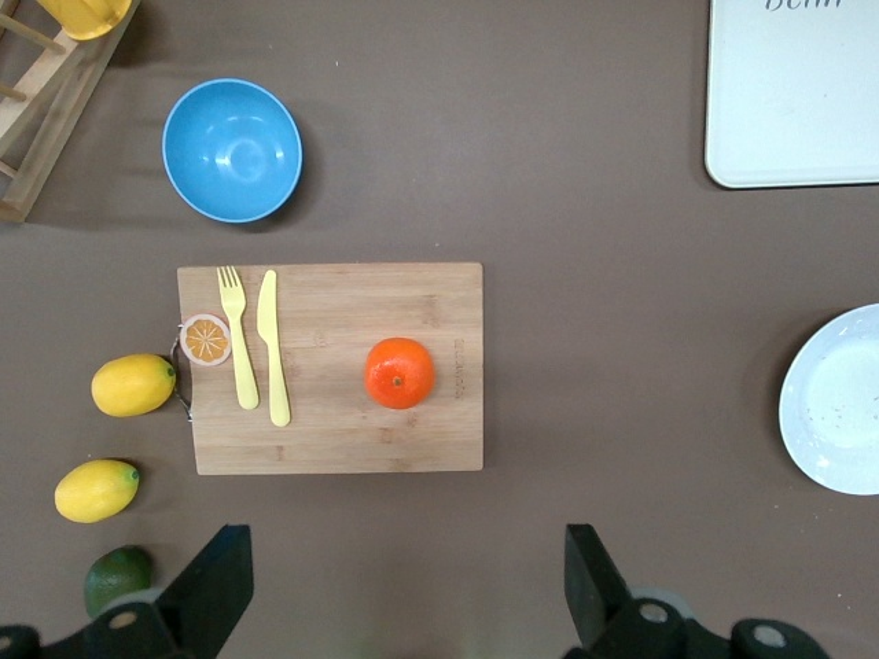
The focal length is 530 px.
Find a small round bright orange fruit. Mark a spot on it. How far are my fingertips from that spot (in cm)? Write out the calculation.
Where the fingertips would meet: pixel (410, 536), depth ≈ 16.4 cm
Small round bright orange fruit: pixel (398, 378), depth ≈ 53.5 cm
Forward = object depth - fingertip depth = 53.5 - 16.4 = 37.1 cm
Right of the fingertips ≈ -3.5 cm
Down from the fingertips ≈ -1.9 cm
Straight-line distance = √(forward² + right² + down²) = √(37.1² + (-3.5)² + (-1.9)²) = 37.3 cm
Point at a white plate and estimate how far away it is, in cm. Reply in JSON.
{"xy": [828, 411], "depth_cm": 61.8}
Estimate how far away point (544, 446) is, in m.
0.623
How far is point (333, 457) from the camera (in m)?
0.608
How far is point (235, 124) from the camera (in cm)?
54.1
